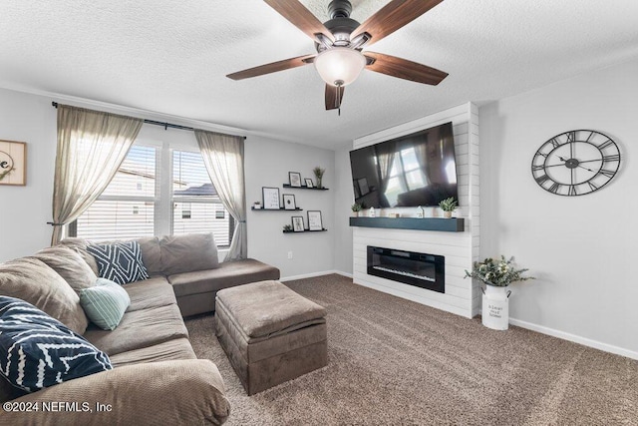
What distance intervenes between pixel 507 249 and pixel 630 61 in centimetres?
188

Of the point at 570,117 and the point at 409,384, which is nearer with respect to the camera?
the point at 409,384

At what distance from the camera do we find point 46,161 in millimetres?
2777

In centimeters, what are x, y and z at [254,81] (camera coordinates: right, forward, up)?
(-61, 245, 125)

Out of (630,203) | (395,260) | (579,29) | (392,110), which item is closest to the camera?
(579,29)

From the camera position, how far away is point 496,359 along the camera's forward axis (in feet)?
6.81

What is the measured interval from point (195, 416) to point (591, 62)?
3576 millimetres

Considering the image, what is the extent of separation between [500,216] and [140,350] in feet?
11.3

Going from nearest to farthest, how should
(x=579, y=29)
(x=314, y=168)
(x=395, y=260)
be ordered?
(x=579, y=29) → (x=395, y=260) → (x=314, y=168)

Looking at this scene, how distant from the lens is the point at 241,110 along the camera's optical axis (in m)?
3.15

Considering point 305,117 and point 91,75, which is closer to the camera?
point 91,75

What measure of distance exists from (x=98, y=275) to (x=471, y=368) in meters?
3.41

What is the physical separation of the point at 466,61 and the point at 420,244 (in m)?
2.14

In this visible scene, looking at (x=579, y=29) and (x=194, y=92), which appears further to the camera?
(x=194, y=92)

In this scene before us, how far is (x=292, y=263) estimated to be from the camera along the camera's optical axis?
4.56 m

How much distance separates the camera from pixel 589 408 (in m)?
1.57

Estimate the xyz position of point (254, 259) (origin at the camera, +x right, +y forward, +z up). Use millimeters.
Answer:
(-987, 3949, -719)

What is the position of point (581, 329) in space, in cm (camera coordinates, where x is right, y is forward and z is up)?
(241, 236, -107)

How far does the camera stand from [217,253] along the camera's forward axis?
351 cm

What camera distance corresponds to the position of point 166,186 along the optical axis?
3492mm

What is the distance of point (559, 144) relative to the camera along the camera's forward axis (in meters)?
2.48

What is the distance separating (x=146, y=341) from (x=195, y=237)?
6.43 feet

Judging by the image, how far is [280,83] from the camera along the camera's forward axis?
248 centimetres
